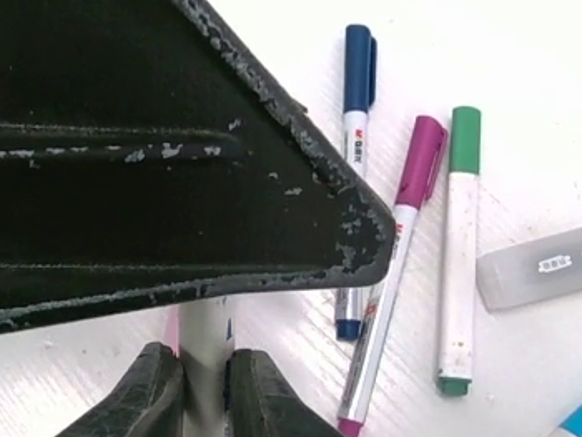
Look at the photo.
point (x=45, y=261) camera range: 94mm.
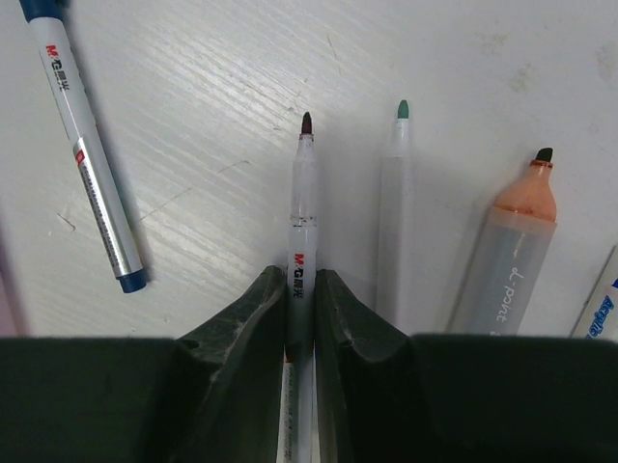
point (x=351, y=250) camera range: 148mm.
